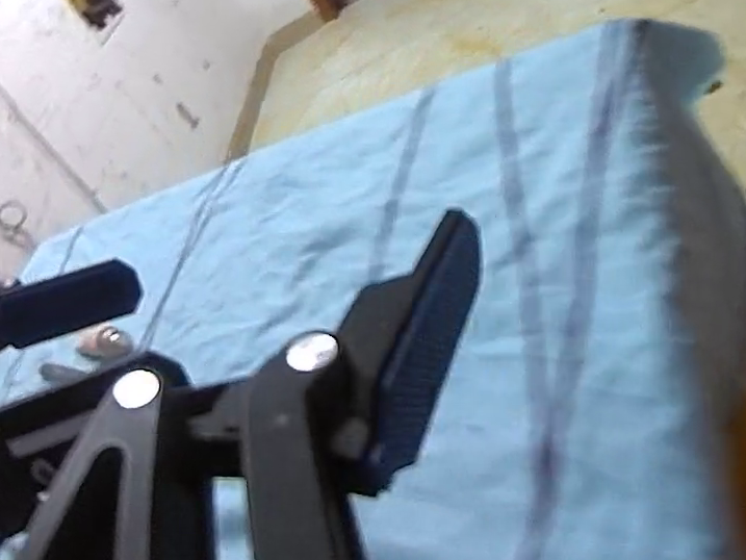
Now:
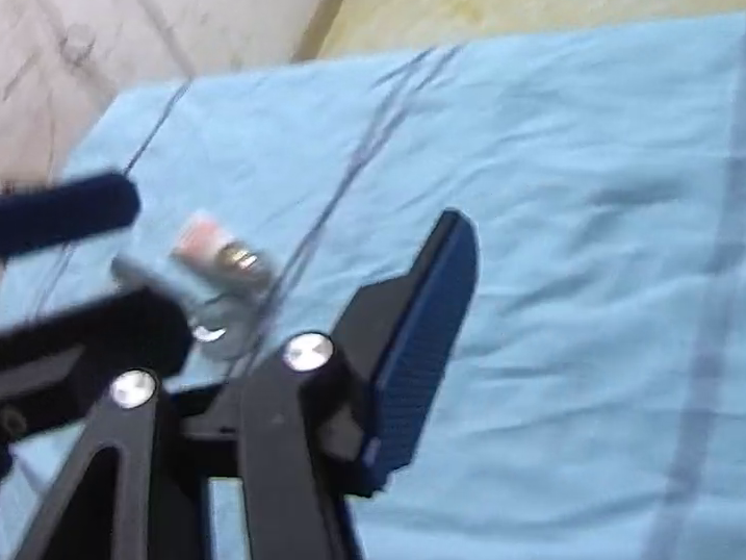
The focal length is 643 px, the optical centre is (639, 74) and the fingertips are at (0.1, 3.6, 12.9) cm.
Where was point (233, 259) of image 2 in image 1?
[109, 341]
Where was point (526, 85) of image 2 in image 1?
[278, 178]
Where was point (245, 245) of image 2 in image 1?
[116, 331]
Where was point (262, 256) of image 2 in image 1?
[126, 336]
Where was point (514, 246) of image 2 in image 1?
[263, 292]
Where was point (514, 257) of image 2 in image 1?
[262, 300]
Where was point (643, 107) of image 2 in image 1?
[342, 177]
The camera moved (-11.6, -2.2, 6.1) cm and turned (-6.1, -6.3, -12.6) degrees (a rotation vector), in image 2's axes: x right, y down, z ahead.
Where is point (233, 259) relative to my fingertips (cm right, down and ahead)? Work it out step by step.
Match in image 1: (109, 341)
Lens distortion: too large to triangulate
Estimated depth: about 21.3 cm
Right of the camera: about -16.4 cm
Down from the camera: about 7.4 cm
From the fingertips = (right, down, depth) - fingertips = (-16.4, 7.4, 21.3) - (0.1, 3.6, 12.9) = (-16.5, 3.8, 8.4) cm
Is that point where the fingertips would close? no
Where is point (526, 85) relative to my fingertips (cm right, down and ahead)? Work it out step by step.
Match in image 1: (278, 178)
Lens distortion: too large to triangulate
Estimated depth: about 26.3 cm
Right of the camera = (x - centre x) * depth / focal length = (526 - 639) * 26.3 / 643 = -4.6 cm
Down from the camera = (y - centre y) * depth / focal length = (85 - 74) * 26.3 / 643 = 0.4 cm
From the fingertips = (right, down, depth) - fingertips = (-4.6, 0.4, 26.3) - (0.1, 3.6, 12.9) = (-4.7, -3.2, 13.4) cm
Is that point where the fingertips would close? no
